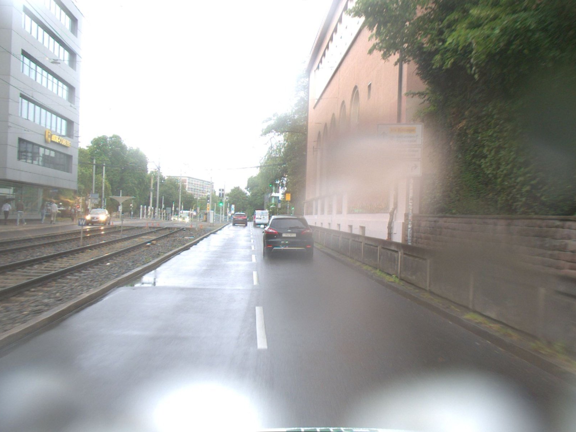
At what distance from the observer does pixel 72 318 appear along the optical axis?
8692 mm

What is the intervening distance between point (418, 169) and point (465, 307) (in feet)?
33.4

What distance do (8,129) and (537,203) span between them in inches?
1475

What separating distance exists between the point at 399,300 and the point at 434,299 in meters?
0.89

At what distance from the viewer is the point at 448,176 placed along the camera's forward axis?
16873 mm

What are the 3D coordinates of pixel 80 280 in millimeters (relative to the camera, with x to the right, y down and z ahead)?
(-4415, 1304, 12488)

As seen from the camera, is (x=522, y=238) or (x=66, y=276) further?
(x=66, y=276)

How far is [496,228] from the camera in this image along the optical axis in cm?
1283

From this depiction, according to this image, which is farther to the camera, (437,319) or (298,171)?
(298,171)

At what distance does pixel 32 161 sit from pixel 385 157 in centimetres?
3517

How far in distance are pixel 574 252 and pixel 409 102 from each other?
39.9 feet

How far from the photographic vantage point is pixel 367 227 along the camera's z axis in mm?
26590

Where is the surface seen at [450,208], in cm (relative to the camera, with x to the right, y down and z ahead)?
(484, -22, 1721)

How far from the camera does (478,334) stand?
7.62m

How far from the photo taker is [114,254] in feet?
70.6

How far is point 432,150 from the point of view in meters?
21.0

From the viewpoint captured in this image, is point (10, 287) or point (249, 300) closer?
point (249, 300)

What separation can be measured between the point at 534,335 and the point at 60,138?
4994cm

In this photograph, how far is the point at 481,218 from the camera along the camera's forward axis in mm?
13707

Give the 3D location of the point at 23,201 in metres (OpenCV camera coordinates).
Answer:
(-19.76, -1.03, 43.90)

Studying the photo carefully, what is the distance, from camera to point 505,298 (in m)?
7.78

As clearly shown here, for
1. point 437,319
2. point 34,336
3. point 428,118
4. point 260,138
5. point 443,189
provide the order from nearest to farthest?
point 34,336 < point 437,319 < point 443,189 < point 428,118 < point 260,138

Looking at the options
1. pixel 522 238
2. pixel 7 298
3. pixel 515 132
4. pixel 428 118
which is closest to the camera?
pixel 7 298
